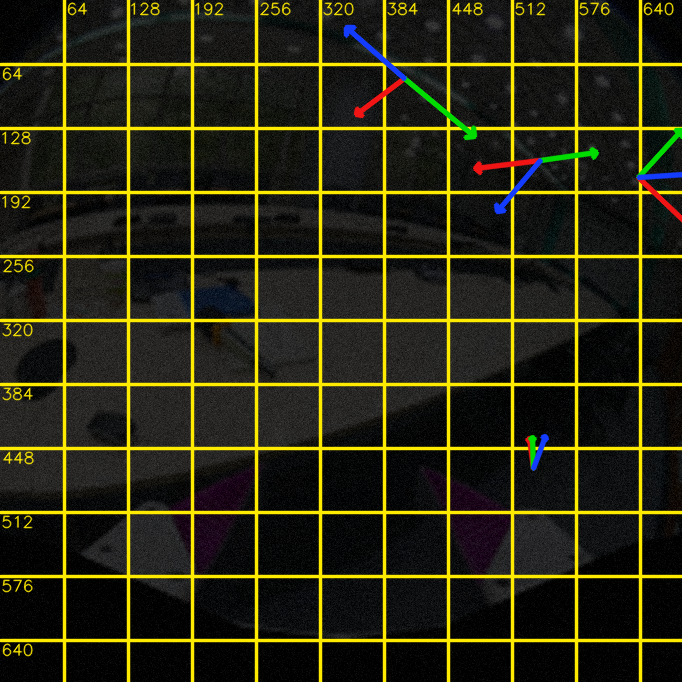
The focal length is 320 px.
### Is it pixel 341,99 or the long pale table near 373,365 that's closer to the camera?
long pale table near 373,365

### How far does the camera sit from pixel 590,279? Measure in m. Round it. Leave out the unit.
6.1

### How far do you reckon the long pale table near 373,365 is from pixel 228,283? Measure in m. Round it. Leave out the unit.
0.5

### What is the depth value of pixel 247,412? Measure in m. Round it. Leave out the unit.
0.6

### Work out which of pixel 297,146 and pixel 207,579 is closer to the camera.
pixel 207,579

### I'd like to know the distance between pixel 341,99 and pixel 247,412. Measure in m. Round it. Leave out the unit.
4.6

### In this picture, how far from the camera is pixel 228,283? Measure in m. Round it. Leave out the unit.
1.0

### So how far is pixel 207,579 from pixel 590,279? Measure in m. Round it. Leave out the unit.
9.0

